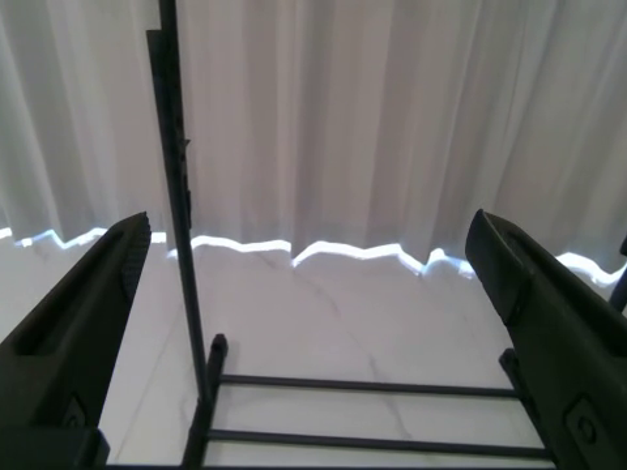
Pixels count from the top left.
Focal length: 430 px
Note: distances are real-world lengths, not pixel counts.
Going straight from point x=90, y=120 to point x=352, y=251 covers 0.91 meters.
Comparing point x=459, y=391 and point x=425, y=152, the more distant object is point x=425, y=152.
Seen from the camera, of point x=352, y=251 and point x=506, y=449 the further one is point x=352, y=251.
Point x=252, y=203 is at a depth of 1.35 meters.
The depth of point x=90, y=120 is 1.19 meters.
